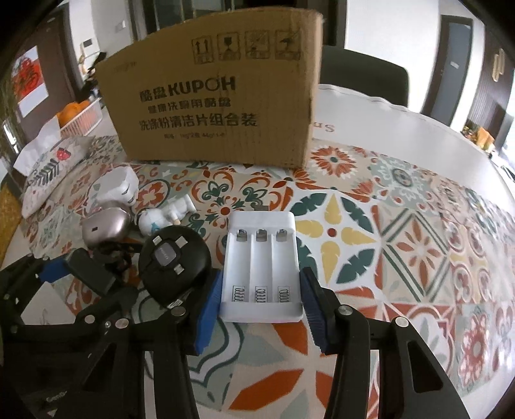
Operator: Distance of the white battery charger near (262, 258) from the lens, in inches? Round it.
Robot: 5 in
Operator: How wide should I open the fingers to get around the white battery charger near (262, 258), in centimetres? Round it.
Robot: 5 cm
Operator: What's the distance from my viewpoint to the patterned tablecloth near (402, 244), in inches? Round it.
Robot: 6 in
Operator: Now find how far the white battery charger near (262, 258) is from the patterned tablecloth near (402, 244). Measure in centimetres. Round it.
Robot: 12 cm
